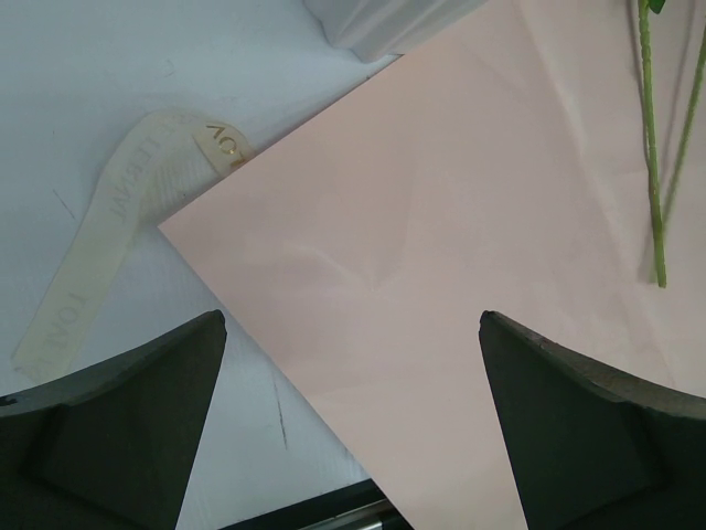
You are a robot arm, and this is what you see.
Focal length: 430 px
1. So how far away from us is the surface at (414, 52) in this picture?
26.4 cm
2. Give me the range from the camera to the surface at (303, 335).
27.3 cm
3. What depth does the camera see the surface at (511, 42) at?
28.3 cm
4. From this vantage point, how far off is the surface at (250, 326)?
26.2 cm
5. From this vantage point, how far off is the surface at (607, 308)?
35.4 cm
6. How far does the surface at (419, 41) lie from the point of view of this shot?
23.1 cm
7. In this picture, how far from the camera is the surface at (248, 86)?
23.9 cm
